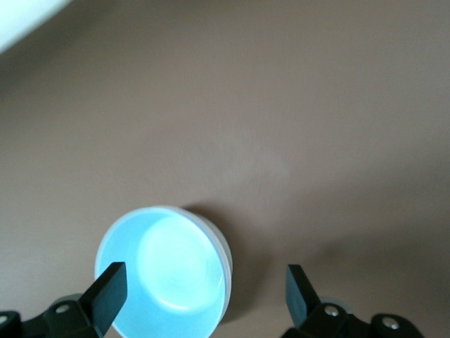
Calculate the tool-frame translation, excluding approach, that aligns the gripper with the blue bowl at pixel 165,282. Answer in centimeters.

left: 5.0 centimeters / down: 6.6 centimeters

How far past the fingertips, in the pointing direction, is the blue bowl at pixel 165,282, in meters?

0.102 meters

